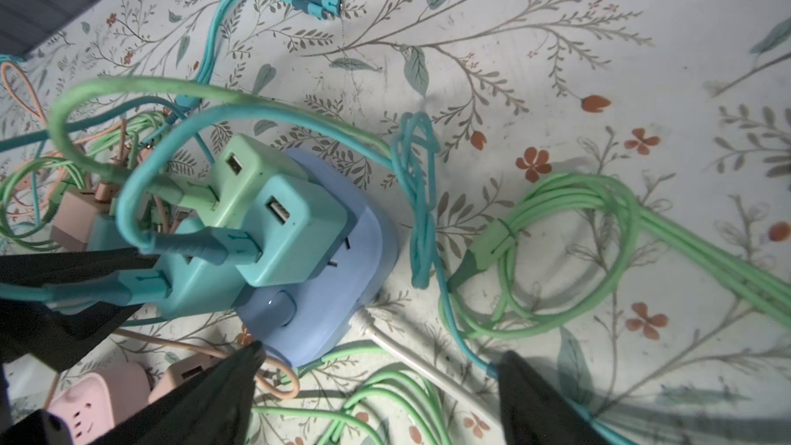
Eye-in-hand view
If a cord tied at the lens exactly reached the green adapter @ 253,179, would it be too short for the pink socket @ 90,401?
yes

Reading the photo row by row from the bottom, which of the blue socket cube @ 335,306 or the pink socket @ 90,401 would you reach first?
the pink socket

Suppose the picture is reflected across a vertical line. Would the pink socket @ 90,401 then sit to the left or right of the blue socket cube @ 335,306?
right

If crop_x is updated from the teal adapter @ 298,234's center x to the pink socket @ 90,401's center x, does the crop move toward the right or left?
left

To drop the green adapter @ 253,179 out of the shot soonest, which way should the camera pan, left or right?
right

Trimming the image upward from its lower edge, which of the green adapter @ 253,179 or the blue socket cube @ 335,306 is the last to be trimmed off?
the green adapter

